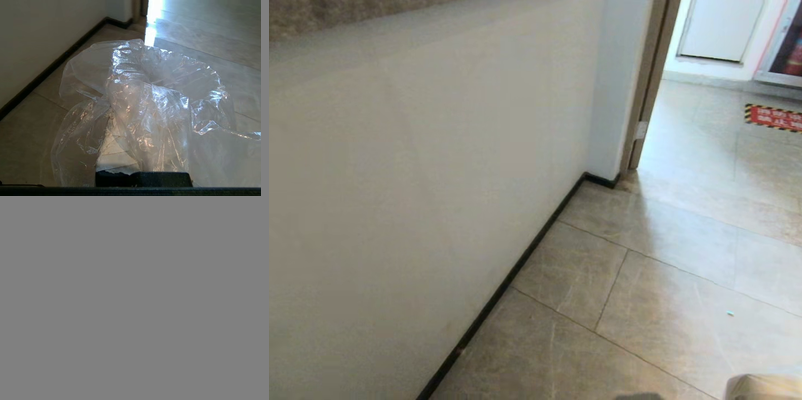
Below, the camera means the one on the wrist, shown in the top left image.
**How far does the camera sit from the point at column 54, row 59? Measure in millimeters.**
1012 millimeters.

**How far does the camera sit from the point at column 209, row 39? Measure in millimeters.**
1251 millimeters.

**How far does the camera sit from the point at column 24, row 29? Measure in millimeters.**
775 millimeters.

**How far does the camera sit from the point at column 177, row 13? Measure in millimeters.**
1453 millimeters.

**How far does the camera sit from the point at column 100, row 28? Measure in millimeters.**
1301 millimeters.

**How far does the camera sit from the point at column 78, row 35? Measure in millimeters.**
1123 millimeters.

